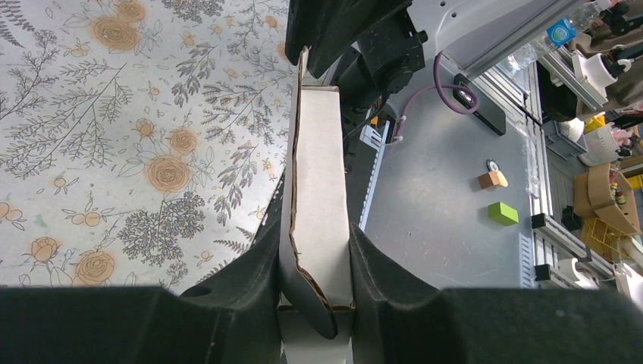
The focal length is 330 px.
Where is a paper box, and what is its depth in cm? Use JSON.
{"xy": [315, 287], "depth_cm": 10.3}
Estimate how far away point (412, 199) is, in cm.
50.2
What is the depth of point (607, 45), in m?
1.098
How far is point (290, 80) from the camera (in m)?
0.463
